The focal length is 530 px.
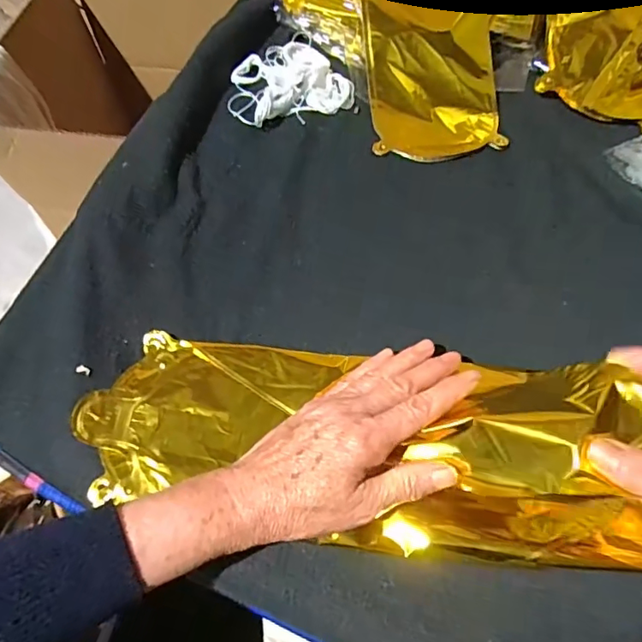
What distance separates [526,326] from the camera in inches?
16.18

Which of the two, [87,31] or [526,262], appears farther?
[87,31]

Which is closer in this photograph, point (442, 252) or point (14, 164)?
point (442, 252)

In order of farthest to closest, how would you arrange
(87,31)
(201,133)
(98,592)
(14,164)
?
(87,31), (14,164), (201,133), (98,592)

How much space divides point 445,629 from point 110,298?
1.091ft

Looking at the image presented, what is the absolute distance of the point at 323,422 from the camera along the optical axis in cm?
32.6

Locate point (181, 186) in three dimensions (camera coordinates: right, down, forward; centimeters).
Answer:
(-12.6, -12.1, 47.3)

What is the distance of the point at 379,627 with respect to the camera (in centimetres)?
31.3

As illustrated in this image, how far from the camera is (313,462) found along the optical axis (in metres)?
0.311

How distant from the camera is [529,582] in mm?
319

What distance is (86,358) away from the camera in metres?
0.390

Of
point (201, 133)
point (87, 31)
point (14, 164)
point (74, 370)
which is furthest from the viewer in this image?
point (87, 31)

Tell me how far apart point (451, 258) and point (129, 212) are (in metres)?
0.279

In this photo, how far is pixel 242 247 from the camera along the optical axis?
446 mm

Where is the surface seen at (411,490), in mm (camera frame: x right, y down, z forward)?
(55, 103, 318)

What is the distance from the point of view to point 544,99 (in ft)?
1.679

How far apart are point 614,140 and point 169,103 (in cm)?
41.4

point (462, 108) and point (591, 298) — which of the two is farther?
point (462, 108)

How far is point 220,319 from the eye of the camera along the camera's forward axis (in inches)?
16.42

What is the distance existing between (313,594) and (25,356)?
27.3 centimetres

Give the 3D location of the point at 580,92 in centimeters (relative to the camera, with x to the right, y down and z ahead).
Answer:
(24.5, -21.6, 49.5)

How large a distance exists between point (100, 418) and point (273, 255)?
184 millimetres

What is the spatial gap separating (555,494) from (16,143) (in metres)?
0.832
